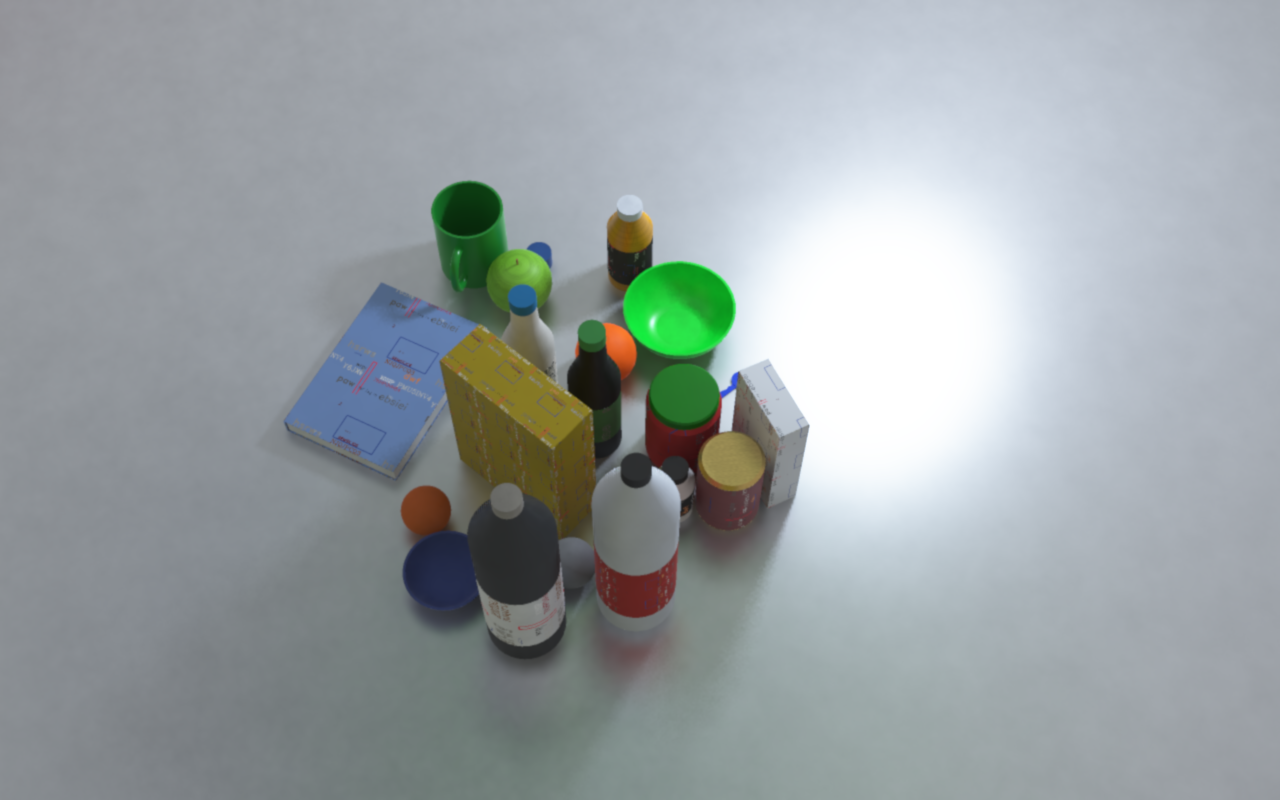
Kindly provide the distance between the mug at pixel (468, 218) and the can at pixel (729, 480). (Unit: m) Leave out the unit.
0.52
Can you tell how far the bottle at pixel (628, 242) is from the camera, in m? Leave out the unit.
1.83
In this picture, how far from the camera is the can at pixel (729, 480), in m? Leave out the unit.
1.66
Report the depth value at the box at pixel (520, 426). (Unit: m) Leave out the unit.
1.57
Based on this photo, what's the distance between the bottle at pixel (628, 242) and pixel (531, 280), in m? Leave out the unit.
0.13
